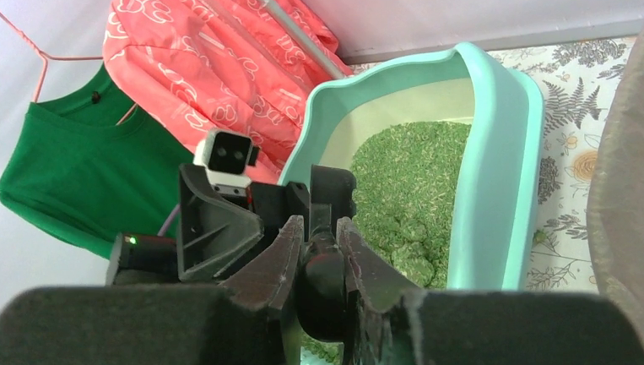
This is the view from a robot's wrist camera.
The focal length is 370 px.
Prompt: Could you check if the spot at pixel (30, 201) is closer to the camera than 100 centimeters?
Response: Yes

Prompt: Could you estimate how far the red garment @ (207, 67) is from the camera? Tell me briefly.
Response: Close to 54 centimeters.

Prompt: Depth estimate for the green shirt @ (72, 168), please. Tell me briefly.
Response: Close to 49 centimeters.

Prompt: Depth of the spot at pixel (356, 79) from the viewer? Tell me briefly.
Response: Close to 51 centimeters.

